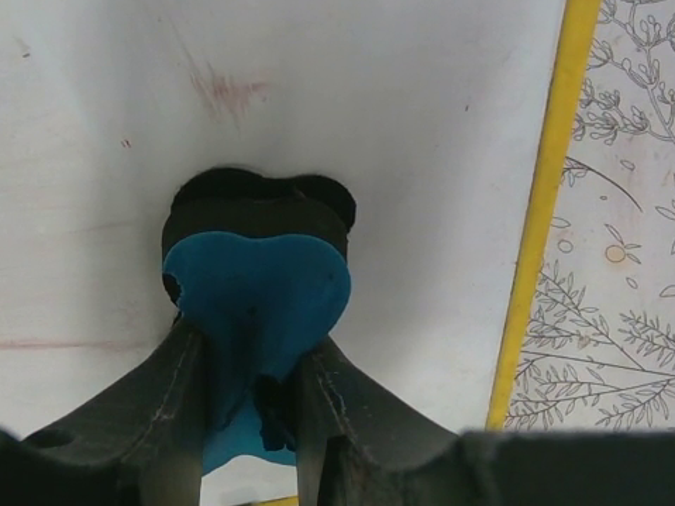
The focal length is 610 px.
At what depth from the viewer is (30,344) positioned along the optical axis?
5.60 inches

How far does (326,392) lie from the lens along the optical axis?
3.80 inches

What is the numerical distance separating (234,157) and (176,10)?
1.13 inches

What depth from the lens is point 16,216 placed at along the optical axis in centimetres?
11.8

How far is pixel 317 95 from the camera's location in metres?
0.113

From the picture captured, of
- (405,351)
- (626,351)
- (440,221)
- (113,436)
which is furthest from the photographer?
(626,351)

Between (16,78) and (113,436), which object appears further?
(16,78)

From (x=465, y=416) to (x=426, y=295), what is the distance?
0.203 ft

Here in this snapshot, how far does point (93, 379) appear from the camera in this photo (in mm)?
155

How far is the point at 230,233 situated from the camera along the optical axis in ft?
0.363

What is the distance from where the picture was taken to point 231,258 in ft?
0.365

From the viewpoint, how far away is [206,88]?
109 mm

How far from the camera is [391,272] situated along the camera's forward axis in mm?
154

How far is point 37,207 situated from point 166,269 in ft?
0.104

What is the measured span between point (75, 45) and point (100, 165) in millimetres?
24

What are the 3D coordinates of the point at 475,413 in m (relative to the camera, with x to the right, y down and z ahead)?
(0.044, 0.052, 0.205)

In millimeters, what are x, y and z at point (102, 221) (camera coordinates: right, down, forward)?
(-50, -7, 124)

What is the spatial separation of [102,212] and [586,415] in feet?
0.764

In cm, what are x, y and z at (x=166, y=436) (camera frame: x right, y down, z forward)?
(-2.3, 2.4, 7.9)

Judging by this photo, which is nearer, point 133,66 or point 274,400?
point 133,66

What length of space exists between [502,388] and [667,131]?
0.171 meters

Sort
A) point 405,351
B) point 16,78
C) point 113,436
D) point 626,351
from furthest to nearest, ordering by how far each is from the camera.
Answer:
point 626,351 > point 405,351 > point 16,78 > point 113,436
